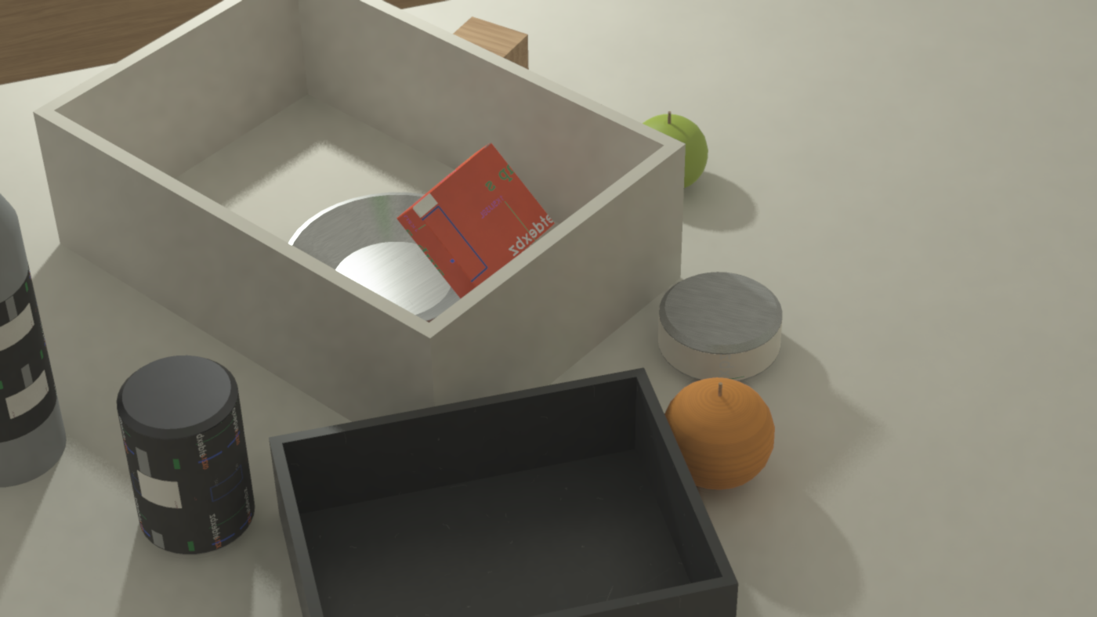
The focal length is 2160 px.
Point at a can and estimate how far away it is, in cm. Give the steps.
Location: (186, 453)
Endpoints: (171, 356), (200, 553)
Span in pixels = √((200 − 171)² + (553 − 356)²) = 199 px
True span ≈ 12.6 cm
Depth = focal length × true span / span in pixels = 2160 × 12.6 / 199 = 136.8 cm
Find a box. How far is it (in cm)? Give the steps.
Location: (476, 220)
Endpoints: (428, 258), (522, 183)
Span in pixels = √((522 − 428)² + (258 − 183)²) = 120 px
True span ≈ 8.7 cm
Depth = focal length × true span / span in pixels = 2160 × 8.7 / 120 = 156.6 cm
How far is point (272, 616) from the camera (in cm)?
132.7
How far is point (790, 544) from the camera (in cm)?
136.7
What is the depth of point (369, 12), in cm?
163.0
